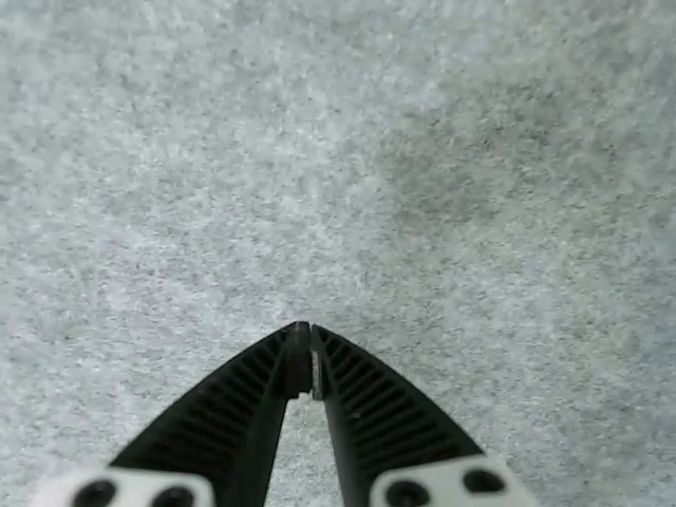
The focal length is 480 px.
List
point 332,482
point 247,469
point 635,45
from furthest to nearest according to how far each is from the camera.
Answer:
point 332,482 → point 635,45 → point 247,469

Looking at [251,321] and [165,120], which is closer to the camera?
[165,120]

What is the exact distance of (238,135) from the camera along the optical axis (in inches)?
7.00

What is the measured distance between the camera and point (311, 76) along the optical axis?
16.8cm

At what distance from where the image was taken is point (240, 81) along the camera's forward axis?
170 millimetres

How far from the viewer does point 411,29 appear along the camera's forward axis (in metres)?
0.16

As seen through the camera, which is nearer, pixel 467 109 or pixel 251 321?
pixel 467 109

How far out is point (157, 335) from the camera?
21.6 centimetres

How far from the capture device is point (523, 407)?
227 mm

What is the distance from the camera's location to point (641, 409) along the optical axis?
0.750ft

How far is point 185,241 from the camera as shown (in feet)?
0.65

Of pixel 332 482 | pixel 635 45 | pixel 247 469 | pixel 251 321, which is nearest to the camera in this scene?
pixel 247 469

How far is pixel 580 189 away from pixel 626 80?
0.04 m

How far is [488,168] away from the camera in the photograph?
17.8cm

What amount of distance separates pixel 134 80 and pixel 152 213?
5.0 cm

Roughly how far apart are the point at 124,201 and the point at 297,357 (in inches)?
4.39

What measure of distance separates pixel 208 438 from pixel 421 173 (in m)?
0.12

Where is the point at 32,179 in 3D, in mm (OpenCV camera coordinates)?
(-115, -27, 189)

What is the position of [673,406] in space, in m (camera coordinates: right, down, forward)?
(0.164, 0.074, 0.227)

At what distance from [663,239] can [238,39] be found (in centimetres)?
17.6

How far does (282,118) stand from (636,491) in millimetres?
265

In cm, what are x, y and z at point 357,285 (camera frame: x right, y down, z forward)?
(1.3, 1.5, 20.2)
